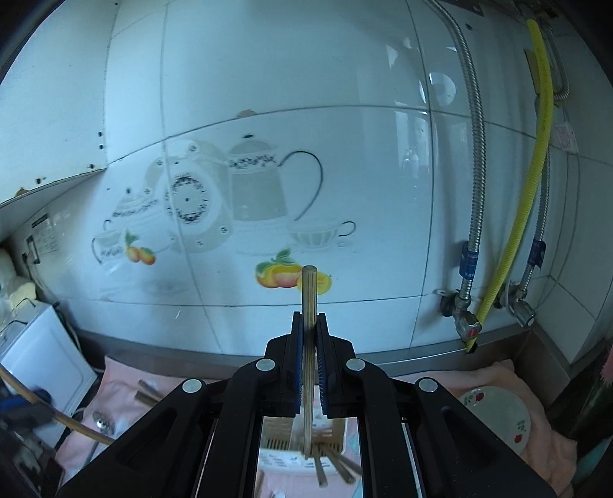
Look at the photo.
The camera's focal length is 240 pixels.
Q: Tell me which of the point at [334, 395] and the point at [382, 79] sits nearer to the lens.
A: point at [334, 395]
Q: Estimate how far from the lens the point at [472, 419] is. Answer in millimeters. Roughly is fine.
A: 46
Q: From where this photo was taken, how far away is the point at [504, 222] (millimeters)? Roughly is fine.
A: 251
Q: Which of these two is further from the camera: the point at [344, 155], the point at [398, 401]?
A: point at [344, 155]
Q: Report the depth value at the point at [333, 272]. Answer in millimeters. Roughly is fine.
A: 302
Q: Not the pixel distance, the real one: how far is the point at [504, 222] from the point at [333, 272] (millimeters)? Roughly is fine.
A: 270
